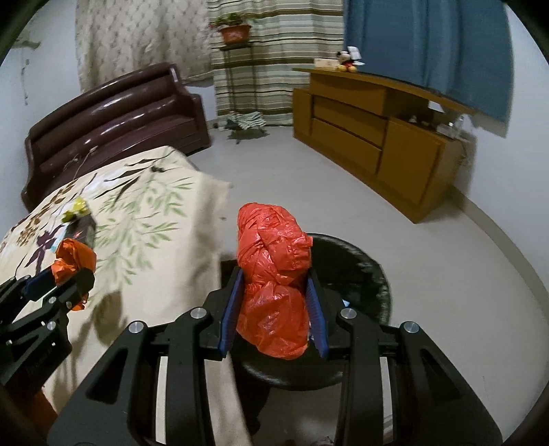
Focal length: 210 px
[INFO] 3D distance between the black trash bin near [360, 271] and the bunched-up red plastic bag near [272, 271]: 23.3 cm.
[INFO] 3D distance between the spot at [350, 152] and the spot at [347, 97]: 37.1 cm.
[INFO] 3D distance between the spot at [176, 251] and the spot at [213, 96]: 244.4 cm.
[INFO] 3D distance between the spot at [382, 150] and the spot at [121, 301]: 124.6 cm.
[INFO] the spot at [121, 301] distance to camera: 15.1 cm.
